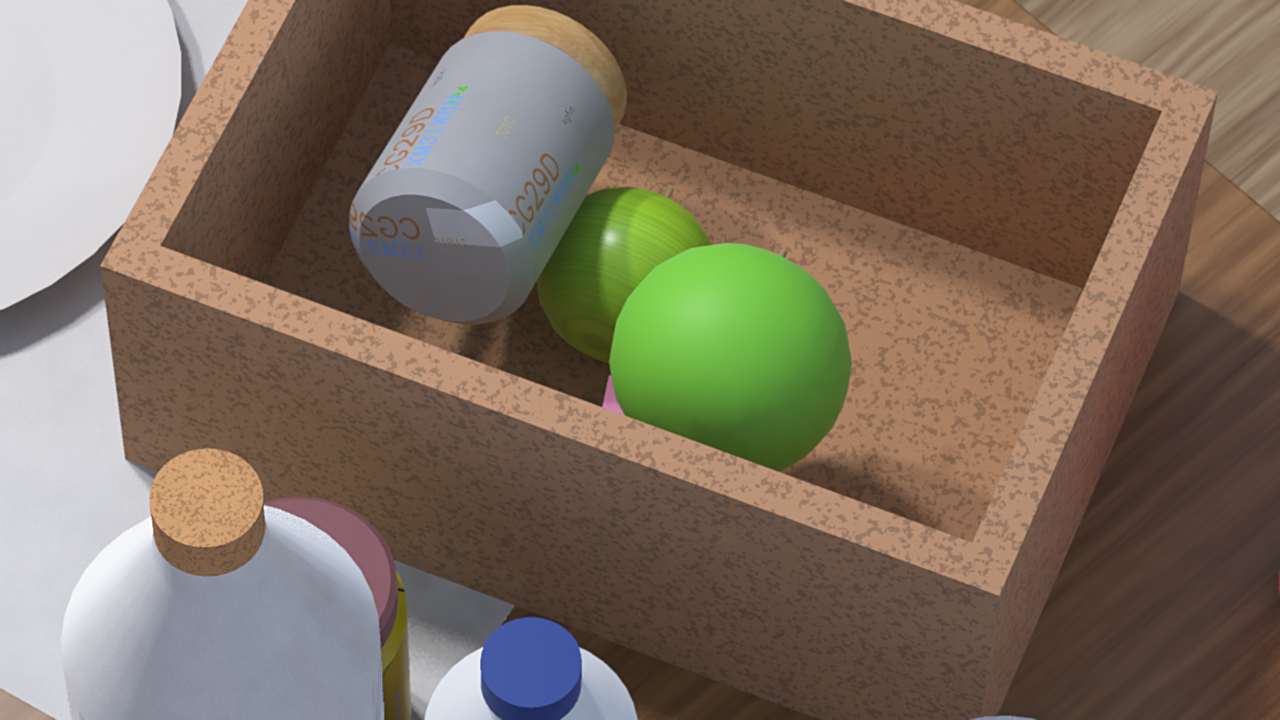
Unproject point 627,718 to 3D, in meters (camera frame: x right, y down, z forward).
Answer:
(-0.004, 0.108, 1.618)

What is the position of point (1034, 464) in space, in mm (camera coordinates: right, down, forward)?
(121, 32, 1650)

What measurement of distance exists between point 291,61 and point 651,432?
0.20 m

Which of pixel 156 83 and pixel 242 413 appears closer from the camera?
pixel 242 413

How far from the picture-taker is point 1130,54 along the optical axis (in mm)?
2843

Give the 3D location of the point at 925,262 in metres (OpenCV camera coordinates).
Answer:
(0.097, -0.033, 1.826)

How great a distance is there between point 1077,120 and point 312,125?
0.26 metres

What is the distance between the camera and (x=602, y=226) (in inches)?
69.33

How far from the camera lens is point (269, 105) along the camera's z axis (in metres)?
1.75

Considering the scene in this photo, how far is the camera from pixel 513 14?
1772 mm

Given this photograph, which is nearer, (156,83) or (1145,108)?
(1145,108)

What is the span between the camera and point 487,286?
1.72 metres

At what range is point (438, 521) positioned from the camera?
173.1 cm

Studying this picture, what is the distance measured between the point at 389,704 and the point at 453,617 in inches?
3.45

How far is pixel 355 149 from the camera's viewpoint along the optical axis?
184.6 cm

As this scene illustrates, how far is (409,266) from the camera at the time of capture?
5.680ft

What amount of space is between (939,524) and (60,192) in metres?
0.32

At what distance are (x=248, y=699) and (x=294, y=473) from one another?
11.72 inches

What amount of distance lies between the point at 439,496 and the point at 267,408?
0.202ft

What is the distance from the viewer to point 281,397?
1705mm
